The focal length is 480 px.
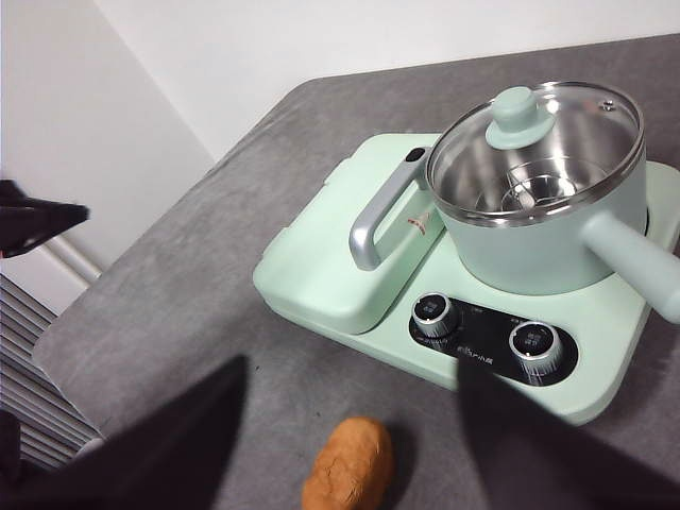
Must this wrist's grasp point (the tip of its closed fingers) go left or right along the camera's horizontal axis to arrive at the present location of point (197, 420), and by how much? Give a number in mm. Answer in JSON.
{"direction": "left", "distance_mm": 29}

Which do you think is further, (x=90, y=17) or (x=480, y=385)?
(x=90, y=17)

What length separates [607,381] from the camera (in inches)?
12.27

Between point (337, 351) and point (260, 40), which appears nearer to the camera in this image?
point (337, 351)

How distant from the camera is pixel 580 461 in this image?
74mm

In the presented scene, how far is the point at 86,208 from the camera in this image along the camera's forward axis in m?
0.338

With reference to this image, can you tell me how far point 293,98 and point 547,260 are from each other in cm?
85.4

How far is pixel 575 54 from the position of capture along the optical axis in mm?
686

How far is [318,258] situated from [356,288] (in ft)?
0.231

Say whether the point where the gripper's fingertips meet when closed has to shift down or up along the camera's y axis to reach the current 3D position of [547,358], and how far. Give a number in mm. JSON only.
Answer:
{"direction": "down", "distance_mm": 41}

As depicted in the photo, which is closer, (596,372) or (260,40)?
(596,372)

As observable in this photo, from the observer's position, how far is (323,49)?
1.012 metres

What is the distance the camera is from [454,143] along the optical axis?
1.329 ft

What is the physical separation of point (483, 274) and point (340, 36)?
73.4 centimetres

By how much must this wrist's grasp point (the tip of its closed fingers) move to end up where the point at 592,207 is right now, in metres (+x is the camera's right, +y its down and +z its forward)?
(0.157, -0.059, 0.190)

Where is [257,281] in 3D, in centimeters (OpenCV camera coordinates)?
(-9.6, 2.9, 50.8)

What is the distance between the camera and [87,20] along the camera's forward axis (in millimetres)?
1346

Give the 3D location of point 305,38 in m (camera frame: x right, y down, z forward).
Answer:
(-0.091, -0.455, 1.018)

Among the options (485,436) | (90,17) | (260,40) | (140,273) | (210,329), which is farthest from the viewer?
(90,17)

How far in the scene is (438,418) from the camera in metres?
0.406

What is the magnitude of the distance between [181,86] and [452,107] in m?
1.035

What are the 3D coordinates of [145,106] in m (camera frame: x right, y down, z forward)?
(-0.639, -0.461, 1.511)

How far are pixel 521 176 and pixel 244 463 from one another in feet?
1.192

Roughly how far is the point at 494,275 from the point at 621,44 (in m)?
0.479

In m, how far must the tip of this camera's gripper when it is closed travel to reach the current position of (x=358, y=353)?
0.375

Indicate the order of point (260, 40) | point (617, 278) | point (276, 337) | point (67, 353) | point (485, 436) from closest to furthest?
point (485, 436), point (617, 278), point (276, 337), point (67, 353), point (260, 40)

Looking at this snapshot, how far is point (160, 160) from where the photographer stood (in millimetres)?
1590
